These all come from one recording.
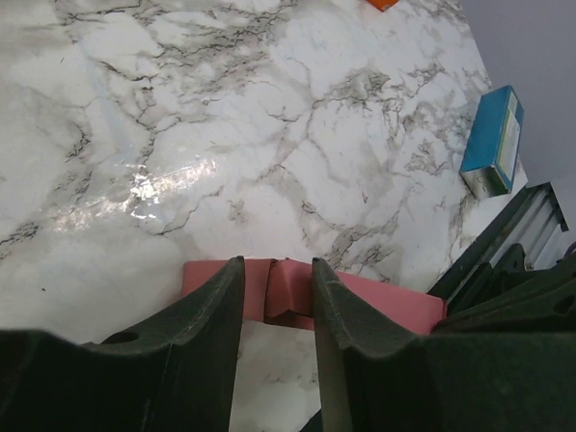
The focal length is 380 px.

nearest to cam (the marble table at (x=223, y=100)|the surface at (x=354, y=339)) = The surface at (x=354, y=339)
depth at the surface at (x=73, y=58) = 197 mm
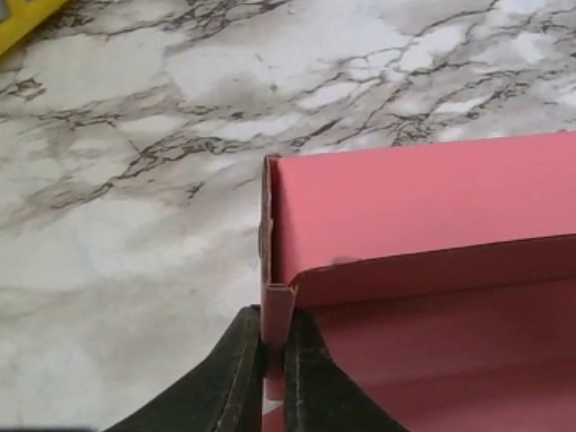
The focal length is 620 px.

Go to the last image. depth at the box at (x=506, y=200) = 100 mm
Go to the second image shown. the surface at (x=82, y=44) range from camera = 255 mm
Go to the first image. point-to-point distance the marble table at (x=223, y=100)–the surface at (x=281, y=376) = 182 mm
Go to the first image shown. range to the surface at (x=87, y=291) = 178 mm
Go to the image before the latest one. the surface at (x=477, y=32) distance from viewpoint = 603 mm
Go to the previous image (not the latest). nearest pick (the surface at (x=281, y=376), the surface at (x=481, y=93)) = The surface at (x=281, y=376)
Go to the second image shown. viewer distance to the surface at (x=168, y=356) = 180 mm
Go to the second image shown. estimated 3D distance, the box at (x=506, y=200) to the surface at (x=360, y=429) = 45 mm
